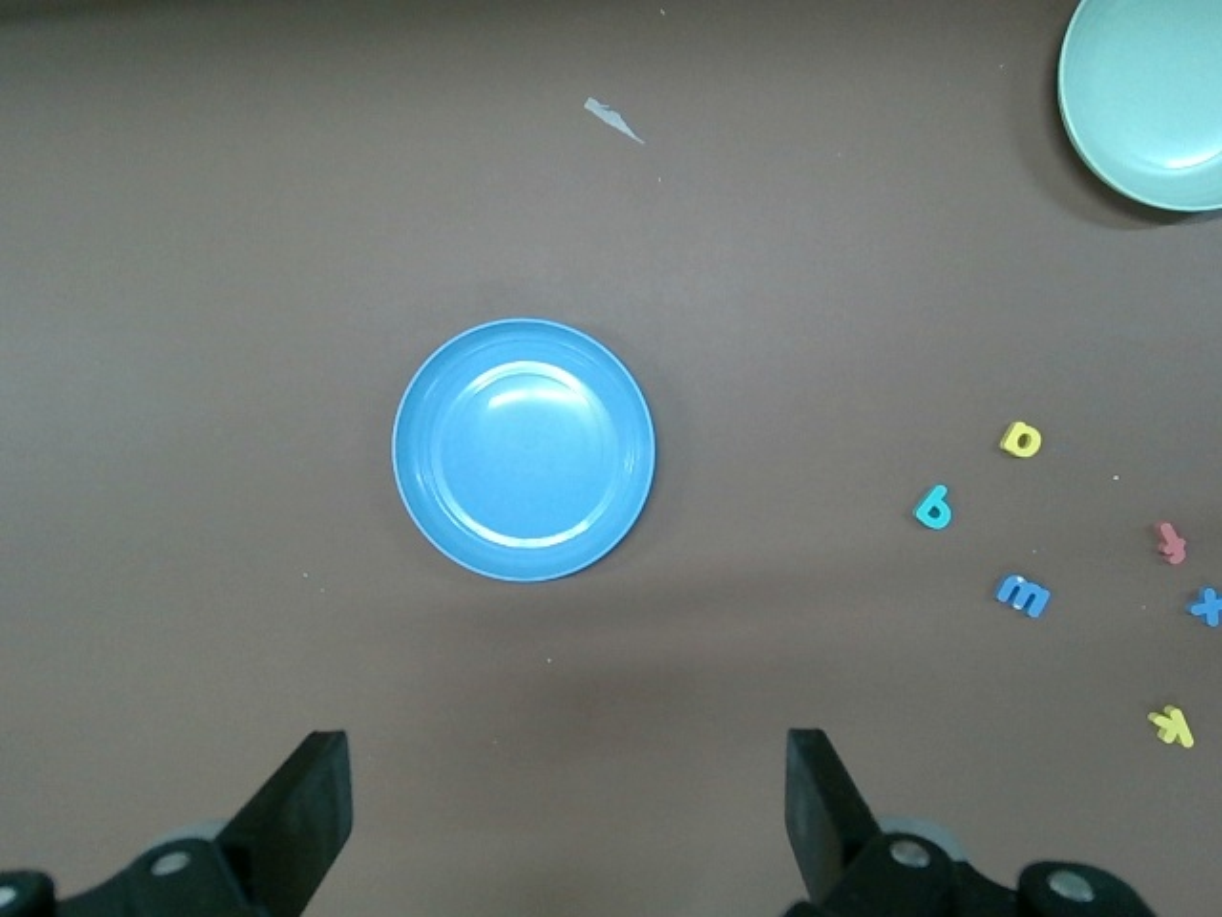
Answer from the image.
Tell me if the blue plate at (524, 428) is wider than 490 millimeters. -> no
